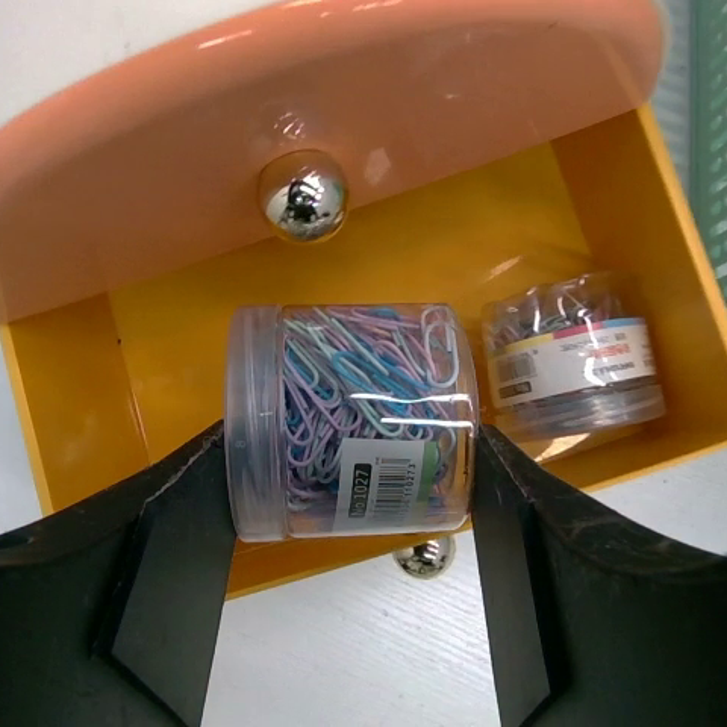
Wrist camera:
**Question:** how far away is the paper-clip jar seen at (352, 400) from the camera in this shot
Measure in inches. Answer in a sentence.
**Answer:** From the lens, the paper-clip jar seen at (352, 400) is about 5in away.

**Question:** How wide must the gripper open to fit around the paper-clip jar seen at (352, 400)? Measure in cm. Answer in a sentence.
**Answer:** To fit around the paper-clip jar seen at (352, 400), the fingers should spread 5cm.

